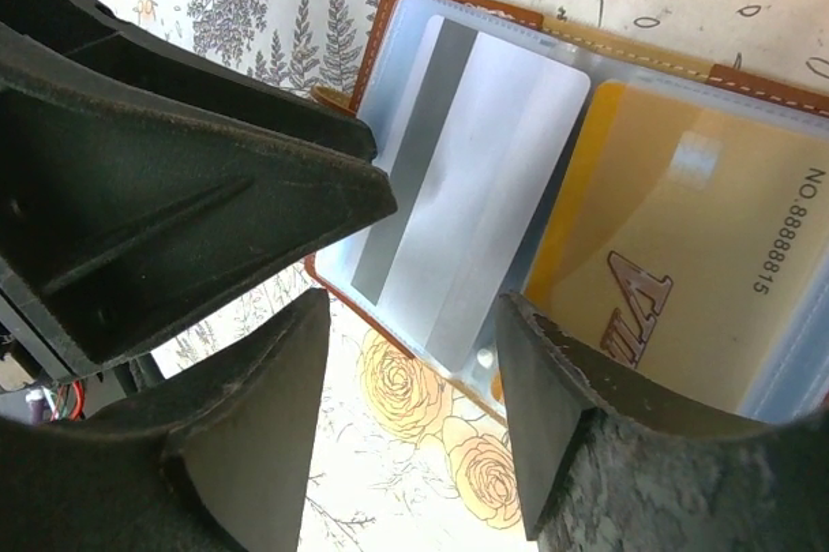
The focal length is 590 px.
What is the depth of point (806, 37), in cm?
11.6
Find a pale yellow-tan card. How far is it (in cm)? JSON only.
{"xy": [708, 198], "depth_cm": 11.8}
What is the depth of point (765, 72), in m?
0.12
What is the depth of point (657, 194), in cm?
12.5
